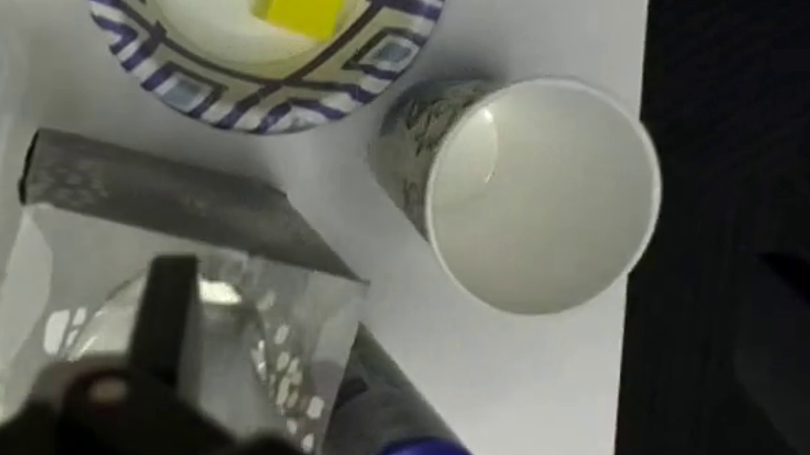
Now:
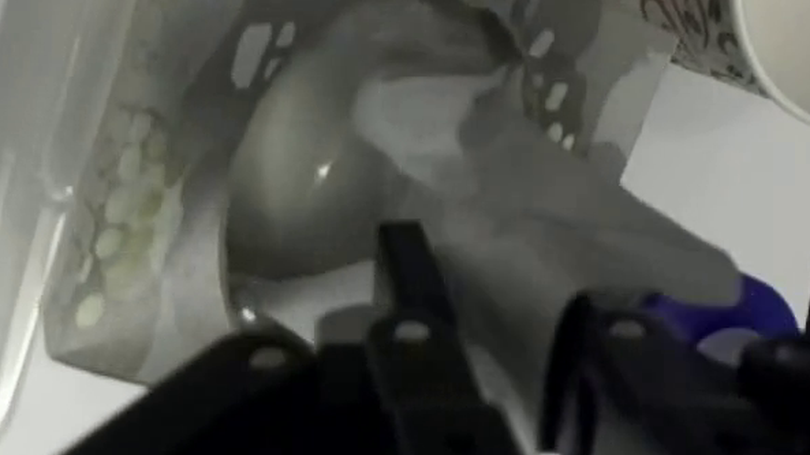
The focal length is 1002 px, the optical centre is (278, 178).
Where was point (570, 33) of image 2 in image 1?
[287, 291]
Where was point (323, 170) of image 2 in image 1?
hidden
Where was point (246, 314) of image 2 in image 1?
out of view
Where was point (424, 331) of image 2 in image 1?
on the gripper
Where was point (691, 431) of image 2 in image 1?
on the gripper
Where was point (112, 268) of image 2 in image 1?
out of view
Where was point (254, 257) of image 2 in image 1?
out of view
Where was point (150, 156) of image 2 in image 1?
out of view
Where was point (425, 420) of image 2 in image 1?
on the gripper
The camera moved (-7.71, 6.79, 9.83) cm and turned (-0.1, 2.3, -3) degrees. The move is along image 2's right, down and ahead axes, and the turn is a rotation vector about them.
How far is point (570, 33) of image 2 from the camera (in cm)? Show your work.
Same point in image 1: (287, 291)
Lens distortion: small
Without the rotation = (287, 291) rotated by (0.1, -2.3, 3) degrees = (241, 289)
Parallax in x = 241 - 570 = -329 px
Pixels from centre = 241 - 278 = -37 px
Depth = (focal length * move right - pixels from centre * move ahead) / parallax = (1002 * (-7.71) - (-37) * 9.83) / (-329) = (-7725.42 - (-363.71)) / (-329) = -7361.71 / (-329) = 22.4 cm
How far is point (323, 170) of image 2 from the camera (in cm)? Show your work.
Same point in image 1: hidden, so can't triangulate
Depth by eye ≈ 19.8 cm
